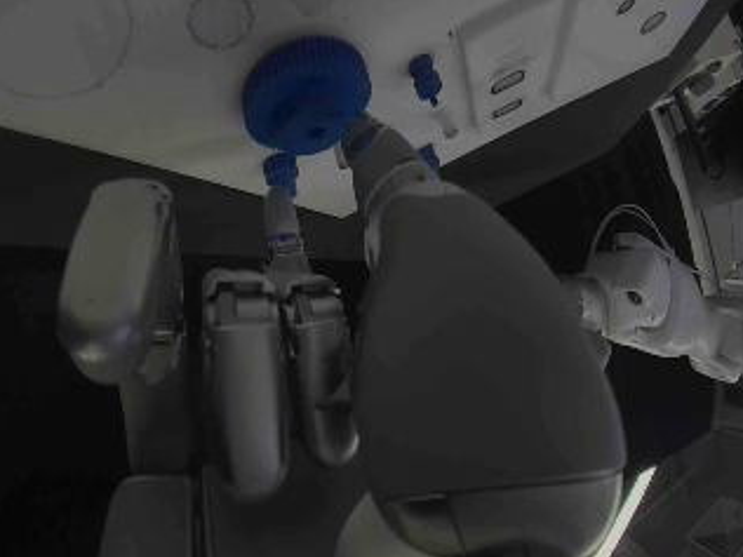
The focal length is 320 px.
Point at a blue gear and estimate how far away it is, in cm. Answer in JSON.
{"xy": [302, 95], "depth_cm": 12.2}
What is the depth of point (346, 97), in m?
0.130
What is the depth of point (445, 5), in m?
0.122
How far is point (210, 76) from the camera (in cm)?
11.3
